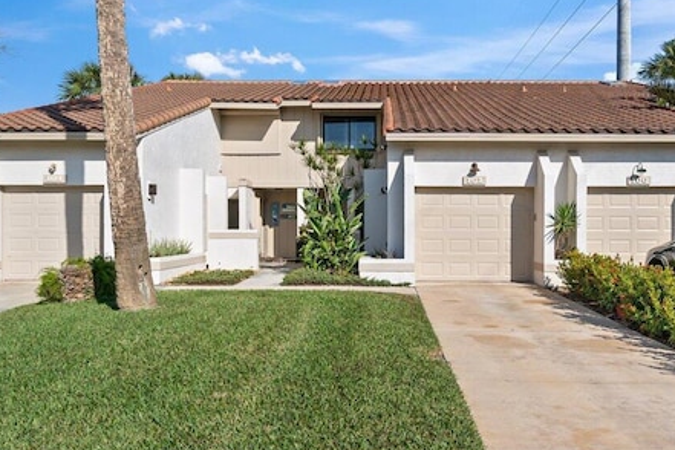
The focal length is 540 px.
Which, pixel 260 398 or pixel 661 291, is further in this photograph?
pixel 661 291

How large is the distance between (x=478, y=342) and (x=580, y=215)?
652 centimetres

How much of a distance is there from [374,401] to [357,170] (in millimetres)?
11361

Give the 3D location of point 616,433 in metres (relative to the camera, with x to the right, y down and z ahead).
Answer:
(2.19, 1.65, 4.10)

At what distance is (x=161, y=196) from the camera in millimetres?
13733

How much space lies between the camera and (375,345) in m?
6.55

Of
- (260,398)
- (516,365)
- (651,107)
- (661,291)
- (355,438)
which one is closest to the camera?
(355,438)

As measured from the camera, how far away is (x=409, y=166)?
12.7 meters

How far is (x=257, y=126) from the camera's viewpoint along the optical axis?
59.4ft

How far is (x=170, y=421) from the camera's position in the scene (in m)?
4.32

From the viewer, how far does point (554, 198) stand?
12.7 m

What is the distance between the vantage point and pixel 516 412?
459 centimetres

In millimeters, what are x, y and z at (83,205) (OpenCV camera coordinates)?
(-6165, -461, 13845)

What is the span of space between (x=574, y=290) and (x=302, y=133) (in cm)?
1037

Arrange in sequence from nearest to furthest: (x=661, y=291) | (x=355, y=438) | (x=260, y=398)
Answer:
(x=355, y=438), (x=260, y=398), (x=661, y=291)

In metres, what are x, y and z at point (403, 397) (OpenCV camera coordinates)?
(0.58, 1.51, 4.71)

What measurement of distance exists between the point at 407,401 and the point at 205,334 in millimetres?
3481

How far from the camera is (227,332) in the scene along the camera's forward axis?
7288 millimetres

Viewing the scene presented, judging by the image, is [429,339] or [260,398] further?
[429,339]

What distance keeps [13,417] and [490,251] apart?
422 inches

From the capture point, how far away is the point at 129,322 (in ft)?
26.6

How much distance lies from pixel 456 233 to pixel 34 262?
10430 millimetres

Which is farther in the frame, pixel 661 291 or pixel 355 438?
pixel 661 291
